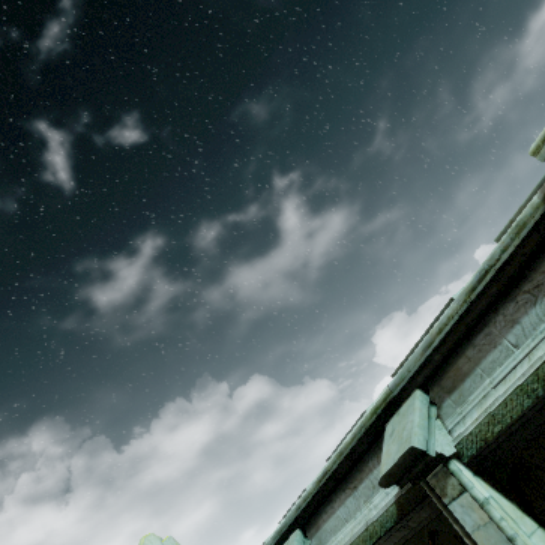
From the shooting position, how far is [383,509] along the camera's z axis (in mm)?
5422

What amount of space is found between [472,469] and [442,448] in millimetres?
389

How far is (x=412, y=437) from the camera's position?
444cm

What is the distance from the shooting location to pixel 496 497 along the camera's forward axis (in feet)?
14.1

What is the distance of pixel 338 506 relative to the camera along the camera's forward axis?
20.9ft

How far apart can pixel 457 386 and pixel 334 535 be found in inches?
131

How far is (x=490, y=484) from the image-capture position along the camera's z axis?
14.5 ft

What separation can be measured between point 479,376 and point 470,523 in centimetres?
145

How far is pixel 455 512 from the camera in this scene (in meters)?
4.49

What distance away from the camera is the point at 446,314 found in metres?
4.53

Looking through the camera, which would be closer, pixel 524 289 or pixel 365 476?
pixel 524 289

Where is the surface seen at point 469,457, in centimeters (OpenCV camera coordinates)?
(194, 182, 443)

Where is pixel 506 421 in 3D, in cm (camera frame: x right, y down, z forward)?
(212, 135, 409)

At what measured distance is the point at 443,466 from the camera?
4548 millimetres

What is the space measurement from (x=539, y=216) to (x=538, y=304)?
0.76 m

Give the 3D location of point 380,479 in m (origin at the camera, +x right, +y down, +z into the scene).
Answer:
(1.13, 2.16, 4.72)

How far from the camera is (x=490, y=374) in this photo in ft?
14.5

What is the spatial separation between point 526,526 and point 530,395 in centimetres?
135

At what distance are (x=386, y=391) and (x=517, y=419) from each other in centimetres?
149
